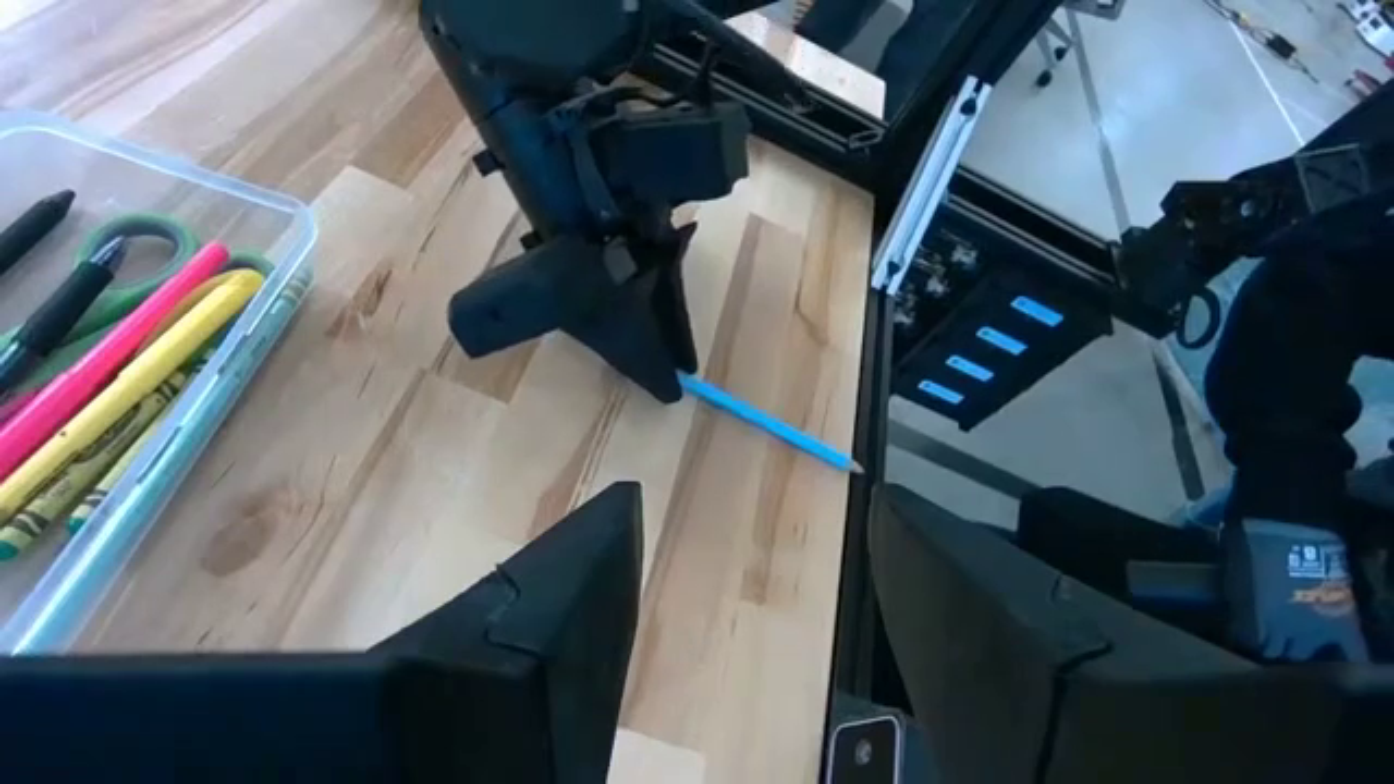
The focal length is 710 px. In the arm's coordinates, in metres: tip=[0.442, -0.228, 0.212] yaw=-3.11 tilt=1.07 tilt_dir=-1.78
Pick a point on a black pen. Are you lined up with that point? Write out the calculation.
Black pen: pixel (40, 336)
Going straight down, the gripper lands at: (509, 764)
Offset right in the picture ≈ -0.196 m
Offset up in the picture ≈ 0.123 m
Picture right, in the arm's axes = (cos(yaw), sin(yaw)) = (cos(-3.11), sin(-3.11)) = (-1.000, -0.032)
Picture up, in the arm's axes = (-sin(yaw), cos(yaw)) = (0.032, -1.000)
Move = offset right × picture right + offset up × picture up = -0.196 × (-1.000, -0.032) + 0.123 × (0.032, -1.000) = (0.200, -0.117) m
New position = tip + move = (0.442, -0.228) + (0.200, -0.117) = (0.642, -0.345) m
Length of the move = √(0.200² + (-0.117)²) = 0.232 m
Lined up (within 0.02 m)? 0.232 ≥ 0.02, so no
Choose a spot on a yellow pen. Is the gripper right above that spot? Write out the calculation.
Yellow pen: pixel (170, 349)
Going straight down, the gripper lands at: (509, 764)
Offset right in the picture ≈ -0.156 m
Offset up in the picture ≈ 0.128 m
Picture right, in the arm's axes = (cos(yaw), sin(yaw)) = (cos(-3.11), sin(-3.11)) = (-1.000, -0.032)
Picture up, in the arm's axes = (-sin(yaw), cos(yaw)) = (0.032, -1.000)
Move = offset right × picture right + offset up × picture up = -0.156 × (-1.000, -0.032) + 0.128 × (0.032, -1.000) = (0.160, -0.123) m
New position = tip + move = (0.442, -0.228) + (0.160, -0.123) = (0.602, -0.351) m
Length of the move = √(0.160² + (-0.123)²) = 0.202 m
Lined up (within 0.02 m)? 0.202 ≥ 0.02, so no
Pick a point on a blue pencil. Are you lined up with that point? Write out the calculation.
Blue pencil: pixel (693, 384)
Going straight down, the gripper lands at: (509, 764)
Offset right in the picture ≈ 0.064 m
Offset up in the picture ≈ 0.187 m
Picture right, in the arm's axes = (cos(yaw), sin(yaw)) = (cos(-3.11), sin(-3.11)) = (-1.000, -0.032)
Picture up, in the arm's axes = (-sin(yaw), cos(yaw)) = (0.032, -1.000)
Move = offset right × picture right + offset up × picture up = 0.064 × (-1.000, -0.032) + 0.187 × (0.032, -1.000) = (-0.058, -0.189) m
New position = tip + move = (0.442, -0.228) + (-0.058, -0.189) = (0.384, -0.417) m
Length of the move = √((-0.058)² + (-0.189)²) = 0.198 m
Lined up (within 0.02 m)? 0.198 ≥ 0.02, so no
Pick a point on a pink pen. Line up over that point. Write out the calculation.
Pink pen: pixel (70, 390)
Going straight down, the gripper lands at: (509, 764)
Offset right in the picture ≈ -0.178 m
Offset up in the picture ≈ 0.104 m
Picture right, in the arm's axes = (cos(yaw), sin(yaw)) = (cos(-3.11), sin(-3.11)) = (-1.000, -0.032)
Picture up, in the arm's axes = (-sin(yaw), cos(yaw)) = (0.032, -1.000)
Move = offset right × picture right + offset up × picture up = -0.178 × (-1.000, -0.032) + 0.104 × (0.032, -1.000) = (0.181, -0.098) m
New position = tip + move = (0.442, -0.228) + (0.181, -0.098) = (0.623, -0.326) m
Length of the move = √(0.181² + (-0.098)²) = 0.206 m
Lined up to begin with (within 0.02 m)? 0.206 ≥ 0.02, so no
